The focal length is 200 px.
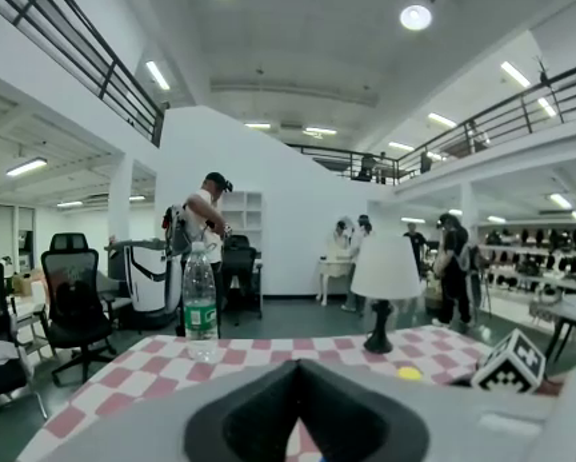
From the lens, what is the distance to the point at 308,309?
2782 mm

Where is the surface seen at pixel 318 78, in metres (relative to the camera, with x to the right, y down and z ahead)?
(0.790, -4.229, 4.952)

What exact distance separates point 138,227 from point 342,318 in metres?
5.279

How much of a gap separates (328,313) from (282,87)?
233.95 inches

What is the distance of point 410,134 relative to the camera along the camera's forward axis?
611.0 centimetres

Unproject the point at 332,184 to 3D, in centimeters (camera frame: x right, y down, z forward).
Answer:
(76.5, -80.5, 344.3)

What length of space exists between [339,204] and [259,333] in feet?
8.081

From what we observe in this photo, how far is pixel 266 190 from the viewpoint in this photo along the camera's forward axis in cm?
319.7

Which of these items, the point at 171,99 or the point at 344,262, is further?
the point at 171,99

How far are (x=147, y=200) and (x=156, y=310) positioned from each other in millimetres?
3806

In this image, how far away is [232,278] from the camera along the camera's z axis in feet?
7.364

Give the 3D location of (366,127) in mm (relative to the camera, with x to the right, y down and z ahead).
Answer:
(2598, -3575, 6363)

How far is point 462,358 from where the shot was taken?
401 millimetres

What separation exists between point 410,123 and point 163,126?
6.625 meters

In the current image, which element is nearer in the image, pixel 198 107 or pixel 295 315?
pixel 295 315

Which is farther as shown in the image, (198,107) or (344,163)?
(344,163)

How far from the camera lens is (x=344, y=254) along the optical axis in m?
3.289

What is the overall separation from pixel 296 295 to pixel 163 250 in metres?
2.139

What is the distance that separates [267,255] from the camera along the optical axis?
3.146m

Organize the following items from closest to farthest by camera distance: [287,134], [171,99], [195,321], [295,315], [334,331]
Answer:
[195,321], [334,331], [295,315], [171,99], [287,134]

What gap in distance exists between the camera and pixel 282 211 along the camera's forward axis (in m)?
3.224

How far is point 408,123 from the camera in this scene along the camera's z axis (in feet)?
18.191

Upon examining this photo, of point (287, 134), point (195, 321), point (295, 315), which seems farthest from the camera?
point (287, 134)
